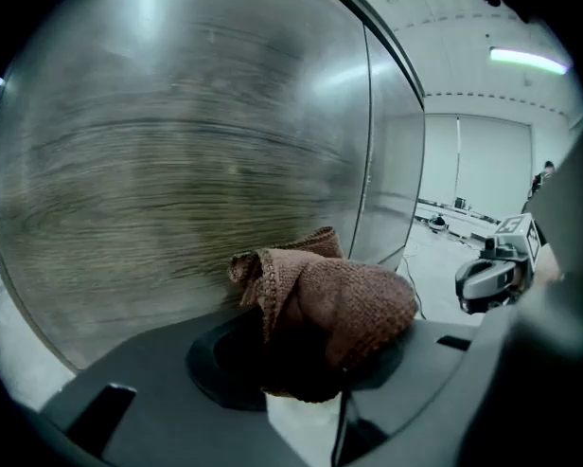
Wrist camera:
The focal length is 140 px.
Which of the spot at (314, 222) or the spot at (237, 222) is the shorter distance from the camera? -> spot at (237, 222)
Guess how far the spot at (163, 185) is from the lens. Give it in cm. Number only. -> 6.2
What is the true 3D distance from the spot at (380, 209) to the spot at (237, 222) (cm)? Number only. -> 23.5
What distance separates the spot at (412, 274) from the camera (cm)? Number only. -> 65.2
